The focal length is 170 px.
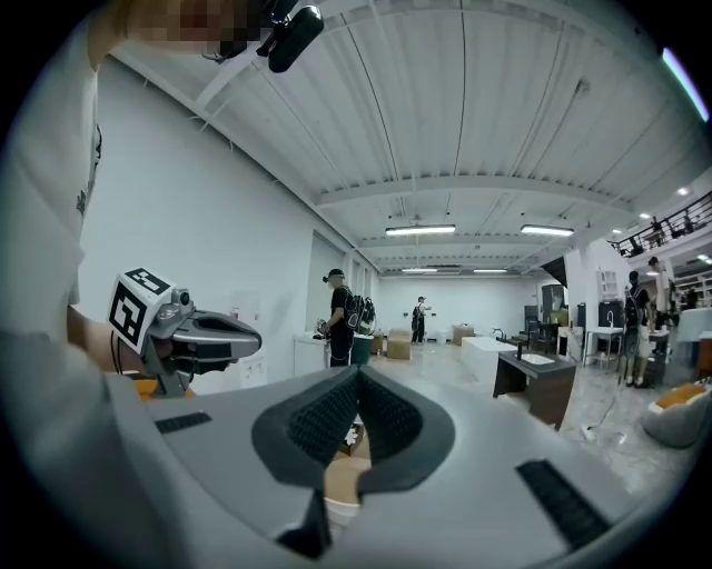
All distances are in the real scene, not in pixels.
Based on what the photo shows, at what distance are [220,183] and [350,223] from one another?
8.179 feet

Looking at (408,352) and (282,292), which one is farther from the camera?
(408,352)

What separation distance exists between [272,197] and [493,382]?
4.505 meters

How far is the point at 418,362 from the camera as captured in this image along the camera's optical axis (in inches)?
144.70

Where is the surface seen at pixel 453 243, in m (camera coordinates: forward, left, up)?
(3.557, -2.206, 0.924)

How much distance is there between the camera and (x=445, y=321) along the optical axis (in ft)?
17.690

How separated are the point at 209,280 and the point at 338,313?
1458 mm

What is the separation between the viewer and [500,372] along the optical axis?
5.104 feet

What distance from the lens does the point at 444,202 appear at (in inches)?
95.60

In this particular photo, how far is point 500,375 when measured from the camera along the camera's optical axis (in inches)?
61.09

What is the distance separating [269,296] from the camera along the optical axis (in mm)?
1907

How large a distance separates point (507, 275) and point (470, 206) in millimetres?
4304

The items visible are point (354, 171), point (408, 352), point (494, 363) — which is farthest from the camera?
point (408, 352)

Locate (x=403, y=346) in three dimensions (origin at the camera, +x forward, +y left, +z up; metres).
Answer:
(4.046, -1.139, -1.590)

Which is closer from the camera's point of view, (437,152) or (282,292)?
(437,152)

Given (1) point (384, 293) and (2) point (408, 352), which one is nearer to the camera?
(2) point (408, 352)

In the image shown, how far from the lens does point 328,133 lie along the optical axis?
1.389 m

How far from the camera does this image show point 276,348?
76.55 inches

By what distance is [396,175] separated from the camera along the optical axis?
1.959 m

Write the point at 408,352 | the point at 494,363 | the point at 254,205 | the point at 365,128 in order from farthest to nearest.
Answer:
the point at 408,352 > the point at 494,363 > the point at 254,205 > the point at 365,128

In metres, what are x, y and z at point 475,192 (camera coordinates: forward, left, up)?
(2.043, -1.757, 1.364)

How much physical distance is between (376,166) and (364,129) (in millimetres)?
539

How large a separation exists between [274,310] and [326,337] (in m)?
0.812
